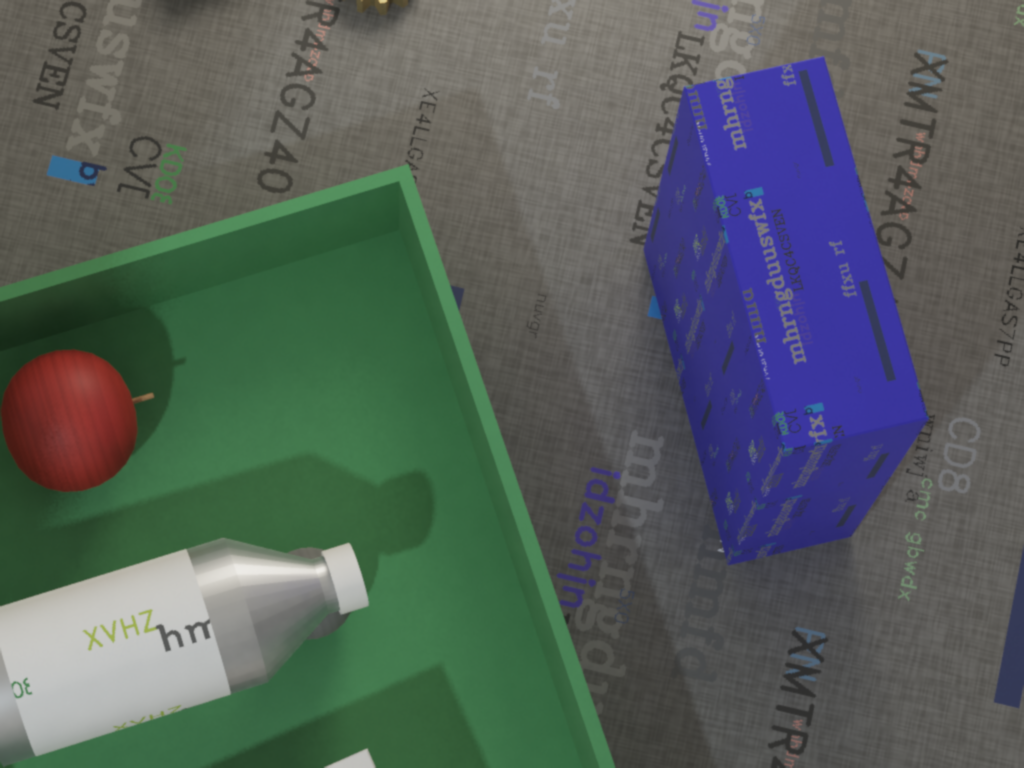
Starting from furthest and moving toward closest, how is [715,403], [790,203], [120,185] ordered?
[120,185] → [715,403] → [790,203]

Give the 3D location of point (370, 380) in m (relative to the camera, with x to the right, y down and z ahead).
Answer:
(-0.069, -0.002, 1.444)

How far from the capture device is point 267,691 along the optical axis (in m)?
1.40

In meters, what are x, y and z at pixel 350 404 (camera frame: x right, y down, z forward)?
(-0.078, 0.010, 1.441)

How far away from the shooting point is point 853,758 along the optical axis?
4.612ft

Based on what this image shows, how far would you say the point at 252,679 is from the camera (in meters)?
1.33

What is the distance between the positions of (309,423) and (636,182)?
0.20m

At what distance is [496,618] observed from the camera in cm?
141.5

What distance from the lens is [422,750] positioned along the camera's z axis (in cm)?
139.7

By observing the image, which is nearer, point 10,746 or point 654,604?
point 10,746

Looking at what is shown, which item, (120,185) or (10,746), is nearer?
(10,746)

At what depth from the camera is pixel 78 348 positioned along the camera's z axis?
4.735ft

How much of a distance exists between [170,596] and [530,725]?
0.19m

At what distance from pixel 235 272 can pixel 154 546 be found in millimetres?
139

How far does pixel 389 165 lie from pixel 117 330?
15.8 centimetres

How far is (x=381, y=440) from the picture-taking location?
1.44 m

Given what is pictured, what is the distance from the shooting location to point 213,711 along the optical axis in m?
1.40
